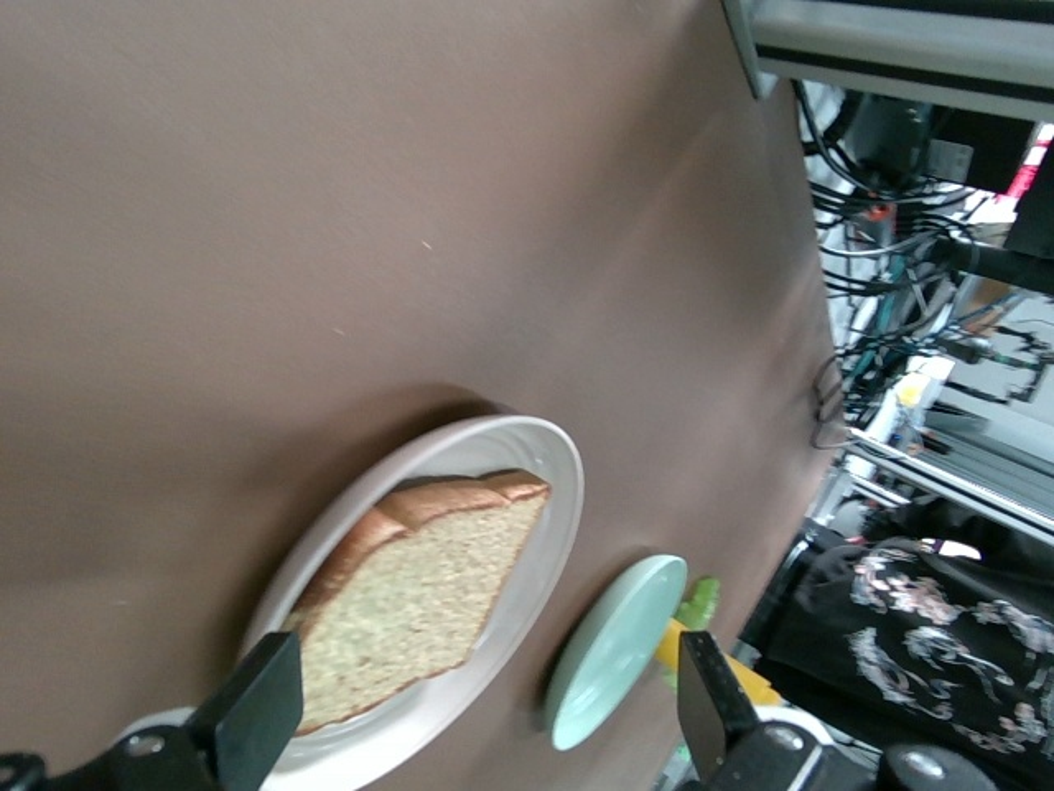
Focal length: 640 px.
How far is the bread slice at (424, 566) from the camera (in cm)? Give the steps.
True size ≈ 12.5 cm
Edge pixels: (316, 729), (484, 477)
Apparent size = sqrt((484 - 316)^2 + (729 - 477)^2) = 303 px
Depth = focal length * true size / apparent size = 640 * 12.5 / 303 = 26.4 cm
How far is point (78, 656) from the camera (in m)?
0.192
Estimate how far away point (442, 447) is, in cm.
24.6
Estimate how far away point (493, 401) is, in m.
0.302
